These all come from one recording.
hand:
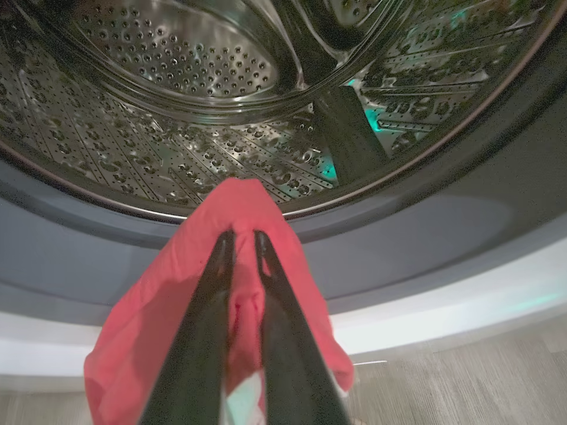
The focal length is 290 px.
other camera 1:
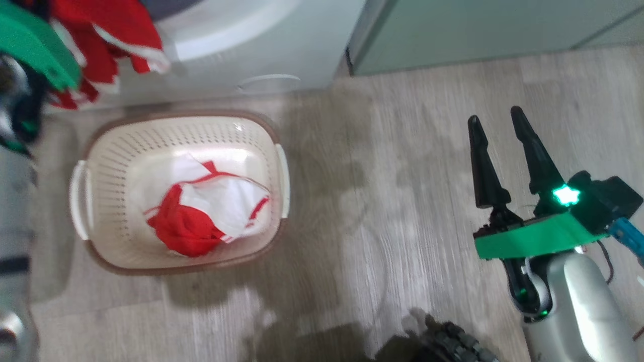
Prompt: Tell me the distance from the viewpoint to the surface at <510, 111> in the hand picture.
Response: Maybe 15.6cm.

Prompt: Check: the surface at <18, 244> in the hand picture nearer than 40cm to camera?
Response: Yes.

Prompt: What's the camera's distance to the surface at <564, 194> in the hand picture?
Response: The camera is 13.1cm from the surface at <564, 194> in the hand picture.

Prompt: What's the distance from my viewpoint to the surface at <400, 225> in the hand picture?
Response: About 20.9cm from the camera.

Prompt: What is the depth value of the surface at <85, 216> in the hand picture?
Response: The camera is 19.4cm from the surface at <85, 216> in the hand picture.

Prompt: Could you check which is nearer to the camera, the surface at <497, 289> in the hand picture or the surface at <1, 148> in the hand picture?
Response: The surface at <1, 148> in the hand picture, by the look of it.

